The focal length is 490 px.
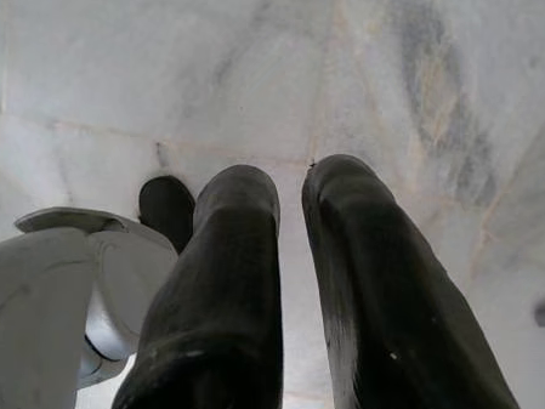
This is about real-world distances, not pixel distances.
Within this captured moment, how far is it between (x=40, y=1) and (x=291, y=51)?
29.3cm

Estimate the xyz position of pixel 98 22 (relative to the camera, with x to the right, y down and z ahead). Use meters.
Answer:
(-0.200, -0.210, 0.573)

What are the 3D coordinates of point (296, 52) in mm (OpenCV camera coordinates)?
(29, -179, 583)

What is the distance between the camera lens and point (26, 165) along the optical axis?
0.588 metres

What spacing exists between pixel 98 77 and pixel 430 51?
0.395m

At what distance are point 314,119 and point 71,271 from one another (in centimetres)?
41.5

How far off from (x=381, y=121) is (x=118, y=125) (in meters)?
0.316

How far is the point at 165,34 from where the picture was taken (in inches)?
22.69

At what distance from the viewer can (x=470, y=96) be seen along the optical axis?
597 millimetres

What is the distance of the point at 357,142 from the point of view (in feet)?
1.954

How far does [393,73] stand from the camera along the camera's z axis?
590 mm

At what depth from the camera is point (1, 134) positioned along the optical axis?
1.916ft

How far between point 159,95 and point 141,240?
306 millimetres

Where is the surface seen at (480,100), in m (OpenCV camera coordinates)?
(0.256, -0.129, 0.598)

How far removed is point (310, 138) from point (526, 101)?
0.903ft

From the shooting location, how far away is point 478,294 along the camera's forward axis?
2.041ft

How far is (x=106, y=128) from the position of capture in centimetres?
58.4

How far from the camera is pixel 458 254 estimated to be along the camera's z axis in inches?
24.26
